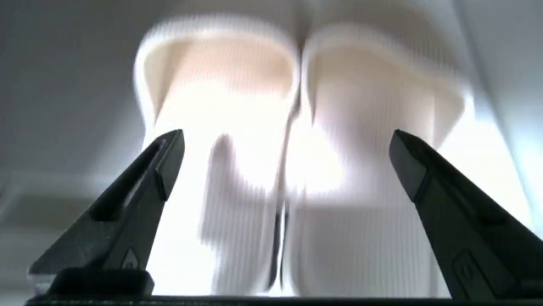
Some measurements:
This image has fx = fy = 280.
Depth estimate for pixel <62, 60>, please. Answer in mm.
196 mm
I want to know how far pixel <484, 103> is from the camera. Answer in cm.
18.9 cm
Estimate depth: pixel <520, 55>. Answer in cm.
16.4 cm
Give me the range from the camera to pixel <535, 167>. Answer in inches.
5.8 in
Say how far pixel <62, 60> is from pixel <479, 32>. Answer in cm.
30.0 cm
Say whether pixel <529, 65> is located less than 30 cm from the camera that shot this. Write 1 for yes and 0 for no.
1
